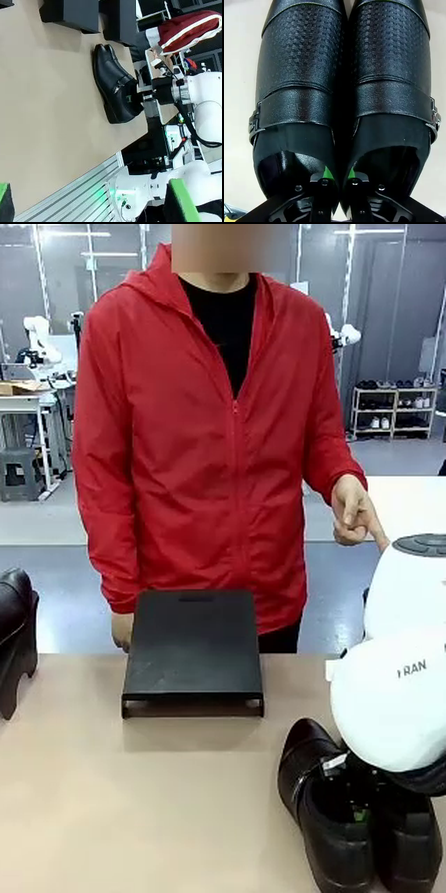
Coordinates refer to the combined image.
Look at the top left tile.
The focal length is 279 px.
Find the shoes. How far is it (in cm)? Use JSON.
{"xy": [116, 83], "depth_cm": 88.1}
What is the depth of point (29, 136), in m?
0.553
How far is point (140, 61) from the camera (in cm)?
220.9
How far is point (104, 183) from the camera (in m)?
1.083
